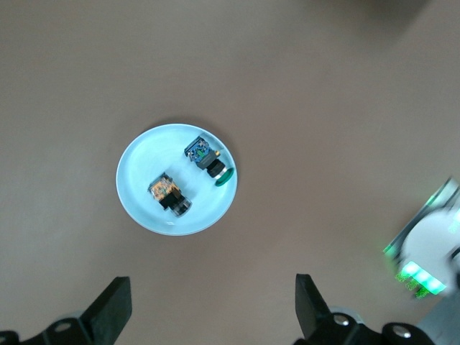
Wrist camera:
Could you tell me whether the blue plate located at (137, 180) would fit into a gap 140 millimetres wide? no
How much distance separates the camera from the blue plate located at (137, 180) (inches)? about 17.3 inches
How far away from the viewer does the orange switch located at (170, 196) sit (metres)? about 0.427 metres
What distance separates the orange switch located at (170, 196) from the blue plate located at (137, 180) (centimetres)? about 6.2 centimetres
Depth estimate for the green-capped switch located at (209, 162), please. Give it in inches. about 16.5 inches
